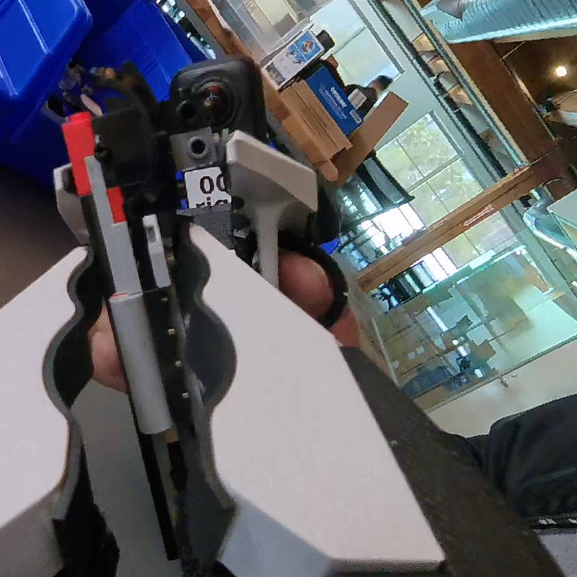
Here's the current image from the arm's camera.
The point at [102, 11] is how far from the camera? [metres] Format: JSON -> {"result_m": 0.54}
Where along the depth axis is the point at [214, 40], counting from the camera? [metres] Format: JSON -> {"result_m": 1.52}
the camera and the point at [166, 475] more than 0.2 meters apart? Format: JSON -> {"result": false}
